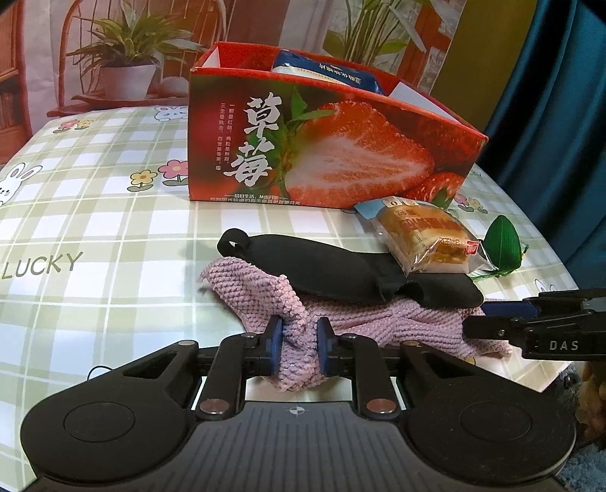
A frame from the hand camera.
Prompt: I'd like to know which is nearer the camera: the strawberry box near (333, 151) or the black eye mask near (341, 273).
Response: black eye mask

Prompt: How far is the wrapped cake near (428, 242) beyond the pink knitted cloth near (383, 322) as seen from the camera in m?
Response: 0.047

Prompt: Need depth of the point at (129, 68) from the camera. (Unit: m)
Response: 0.430

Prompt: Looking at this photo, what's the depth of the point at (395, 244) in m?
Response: 0.238

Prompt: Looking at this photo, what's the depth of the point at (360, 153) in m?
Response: 0.241

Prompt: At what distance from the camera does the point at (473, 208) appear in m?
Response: 0.387

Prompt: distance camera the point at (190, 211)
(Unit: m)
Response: 0.246

